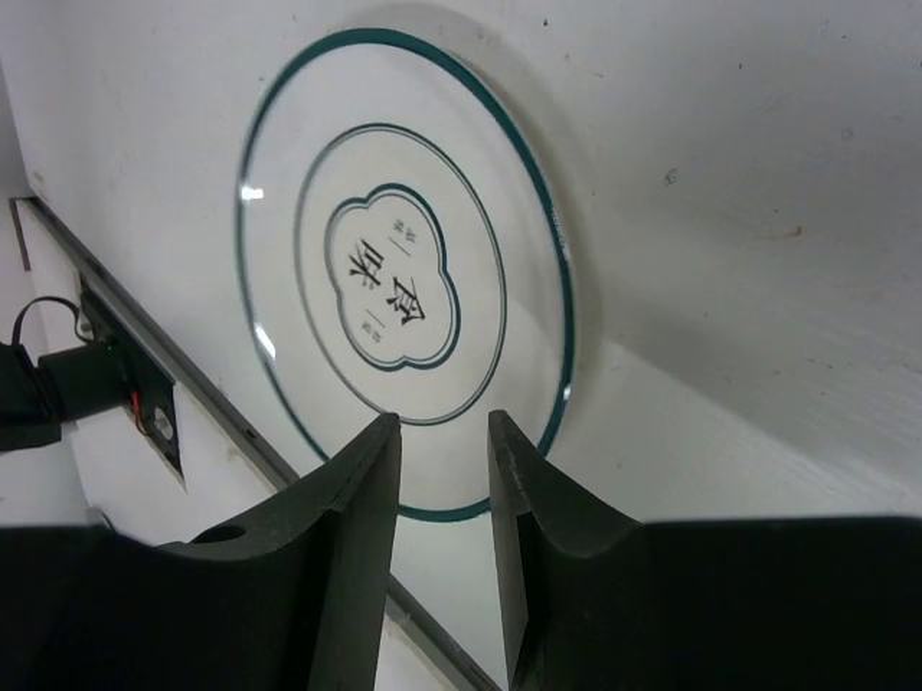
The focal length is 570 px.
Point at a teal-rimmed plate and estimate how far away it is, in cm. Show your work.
Location: (405, 269)
Opposite edges: (335, 35), (473, 516)
Size in the image = √((473 - 335)² + (516 - 35)²) = 500 px
Real size ≈ 19.6 cm
Depth = focal length · real size / size in the image = 570 · 19.6 / 500 = 22.3 cm
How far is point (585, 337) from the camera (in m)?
0.177
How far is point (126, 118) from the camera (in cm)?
37.2
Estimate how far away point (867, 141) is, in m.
0.115
